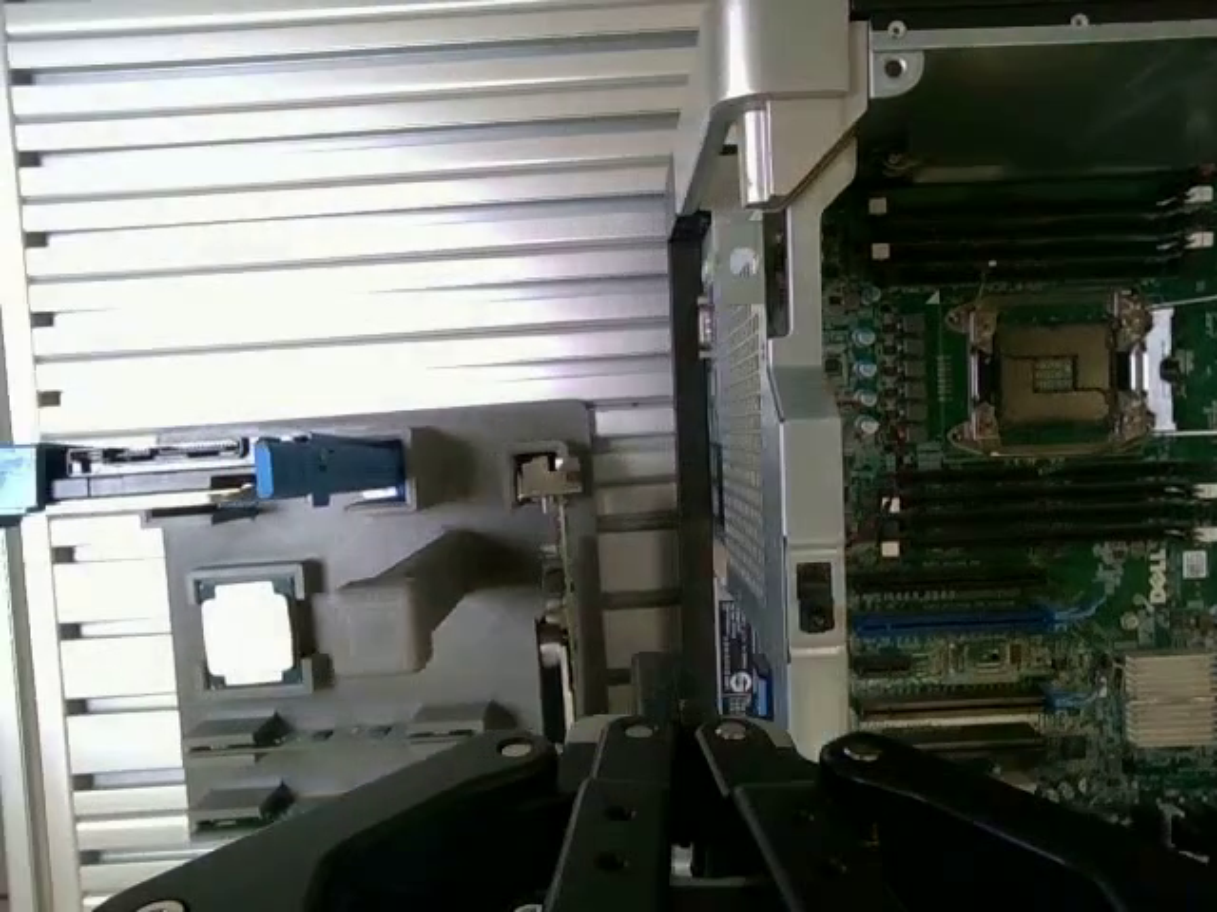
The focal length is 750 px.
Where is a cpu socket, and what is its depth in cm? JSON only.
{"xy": [1054, 390], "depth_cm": 35.3}
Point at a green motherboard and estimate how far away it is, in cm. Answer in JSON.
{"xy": [1020, 331], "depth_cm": 35.4}
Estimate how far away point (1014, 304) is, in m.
0.354
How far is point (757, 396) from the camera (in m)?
0.233
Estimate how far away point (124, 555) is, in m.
0.377
